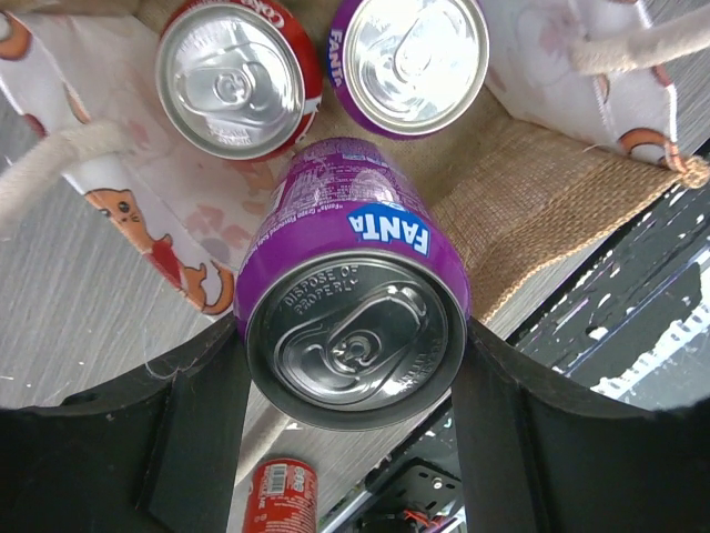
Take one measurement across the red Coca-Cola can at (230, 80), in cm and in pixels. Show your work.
True size ≈ 6.1 cm
Edge pixels: (156, 80), (321, 80)
Apparent size = 321 - 156 = 165 px
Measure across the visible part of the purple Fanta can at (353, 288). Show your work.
True size ≈ 6.0 cm
Edge pixels: (250, 248), (465, 332)
Apparent size = √((465 - 250)² + (332 - 248)²) = 231 px
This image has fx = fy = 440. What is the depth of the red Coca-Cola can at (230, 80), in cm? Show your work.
Distance from the camera = focal length · true size / apparent size = 440 · 6.1 / 165 = 16.3 cm
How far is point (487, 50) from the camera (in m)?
0.160
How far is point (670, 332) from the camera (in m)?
0.366
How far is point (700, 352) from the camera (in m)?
0.377
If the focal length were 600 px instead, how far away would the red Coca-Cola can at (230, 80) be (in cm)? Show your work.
Distance from the camera = focal length · true size / apparent size = 600 · 6.1 / 165 = 22.2 cm
